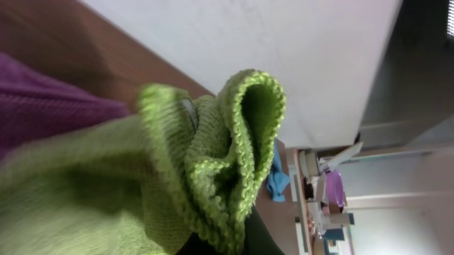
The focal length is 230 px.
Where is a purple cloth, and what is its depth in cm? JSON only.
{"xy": [335, 186], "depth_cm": 184.7}
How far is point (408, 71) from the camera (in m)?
0.75
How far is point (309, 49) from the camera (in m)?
0.46
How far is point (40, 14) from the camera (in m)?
0.21
